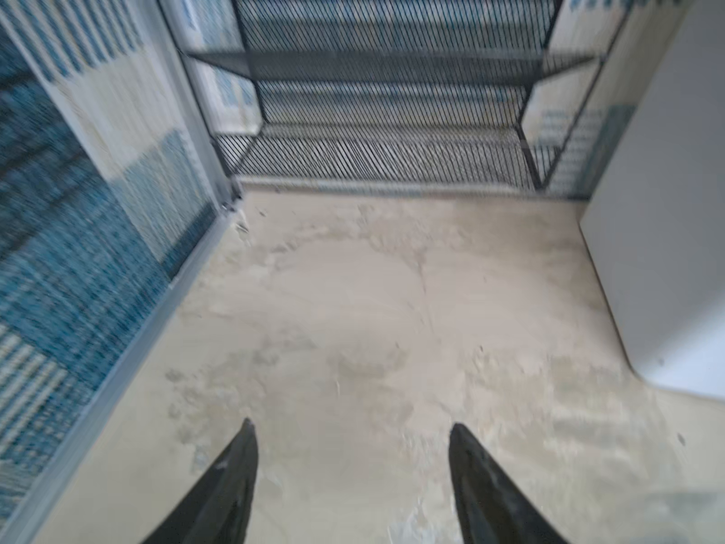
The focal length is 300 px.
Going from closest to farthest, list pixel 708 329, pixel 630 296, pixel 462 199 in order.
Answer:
pixel 708 329, pixel 630 296, pixel 462 199

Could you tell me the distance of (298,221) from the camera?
0.40 m

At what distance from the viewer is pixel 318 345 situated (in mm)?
279

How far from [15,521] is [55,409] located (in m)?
0.08

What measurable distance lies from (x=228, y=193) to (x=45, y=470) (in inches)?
14.07

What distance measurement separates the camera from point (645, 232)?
253 mm

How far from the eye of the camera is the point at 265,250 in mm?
365

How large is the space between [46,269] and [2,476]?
0.508ft

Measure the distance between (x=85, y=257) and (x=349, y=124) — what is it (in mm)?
315

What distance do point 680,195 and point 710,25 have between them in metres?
0.10

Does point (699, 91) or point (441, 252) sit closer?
point (699, 91)

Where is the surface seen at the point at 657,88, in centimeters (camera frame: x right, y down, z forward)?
(24.2, -14.1, 25.5)

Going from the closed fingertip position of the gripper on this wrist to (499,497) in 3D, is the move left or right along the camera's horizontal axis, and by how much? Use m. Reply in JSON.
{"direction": "right", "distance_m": 0.033}

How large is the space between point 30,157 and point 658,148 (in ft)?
1.64

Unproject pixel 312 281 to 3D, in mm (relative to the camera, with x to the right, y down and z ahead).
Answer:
(-56, 9, 329)

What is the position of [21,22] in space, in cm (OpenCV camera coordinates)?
(-26.0, -17.8, 21.7)

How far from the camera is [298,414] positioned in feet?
0.79

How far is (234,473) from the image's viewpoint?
2.95 inches

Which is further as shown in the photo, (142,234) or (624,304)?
(142,234)

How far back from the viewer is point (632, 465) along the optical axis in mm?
215

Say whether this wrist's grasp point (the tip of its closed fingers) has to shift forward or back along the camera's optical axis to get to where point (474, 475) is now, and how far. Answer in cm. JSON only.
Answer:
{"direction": "back", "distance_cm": 1.7}

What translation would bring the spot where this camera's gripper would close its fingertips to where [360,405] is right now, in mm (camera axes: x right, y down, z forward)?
(2, 50, 149)

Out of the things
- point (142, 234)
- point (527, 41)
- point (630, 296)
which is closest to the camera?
point (630, 296)

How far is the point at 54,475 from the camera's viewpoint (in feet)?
0.85

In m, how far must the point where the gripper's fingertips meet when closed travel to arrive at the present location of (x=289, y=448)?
0.16

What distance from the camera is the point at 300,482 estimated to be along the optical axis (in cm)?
21.2

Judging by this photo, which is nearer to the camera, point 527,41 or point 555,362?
point 555,362
